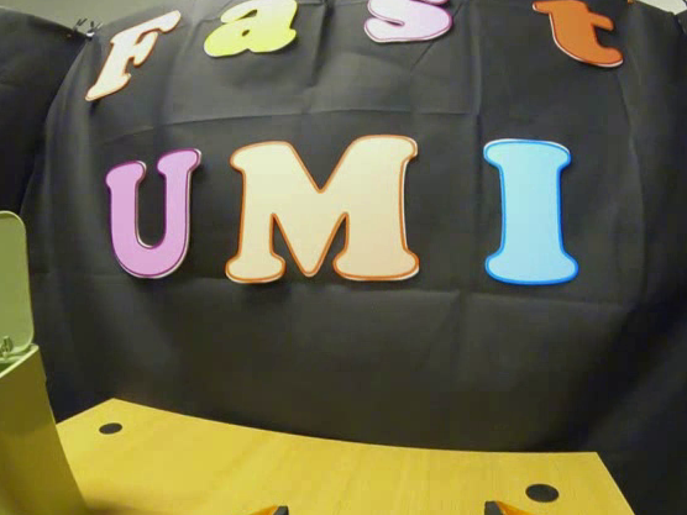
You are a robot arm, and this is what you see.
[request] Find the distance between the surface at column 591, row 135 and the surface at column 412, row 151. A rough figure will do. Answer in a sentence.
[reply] That's roughly 334 mm.
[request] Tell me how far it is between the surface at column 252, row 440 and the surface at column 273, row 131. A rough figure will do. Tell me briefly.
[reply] 668 mm
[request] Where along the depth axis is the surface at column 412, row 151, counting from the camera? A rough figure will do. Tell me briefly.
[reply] Approximately 691 mm.
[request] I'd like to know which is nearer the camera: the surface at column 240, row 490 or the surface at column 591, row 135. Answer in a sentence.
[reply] Pretty sure it's the surface at column 240, row 490.
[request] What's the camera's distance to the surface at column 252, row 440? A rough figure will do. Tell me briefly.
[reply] Roughly 678 mm.
